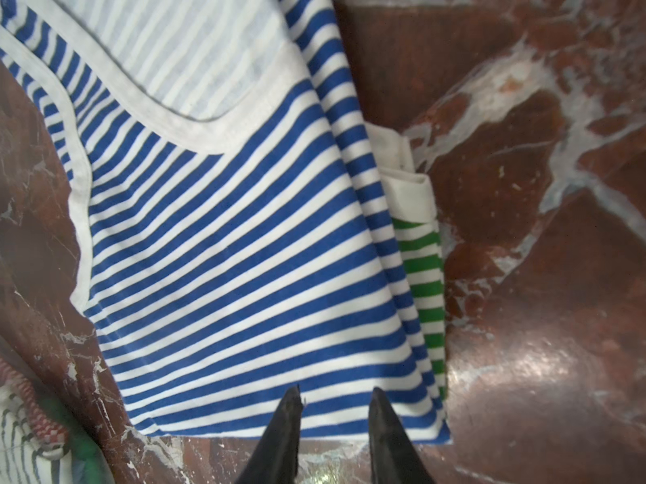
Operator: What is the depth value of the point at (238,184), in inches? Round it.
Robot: 5 inches
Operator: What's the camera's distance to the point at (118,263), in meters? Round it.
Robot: 0.17 meters
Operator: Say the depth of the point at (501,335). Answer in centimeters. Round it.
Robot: 10 centimeters
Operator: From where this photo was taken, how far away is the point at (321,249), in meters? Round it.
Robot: 0.11 meters
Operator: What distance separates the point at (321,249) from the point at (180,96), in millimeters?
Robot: 95 millimeters
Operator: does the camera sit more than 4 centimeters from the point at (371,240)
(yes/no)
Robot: Yes
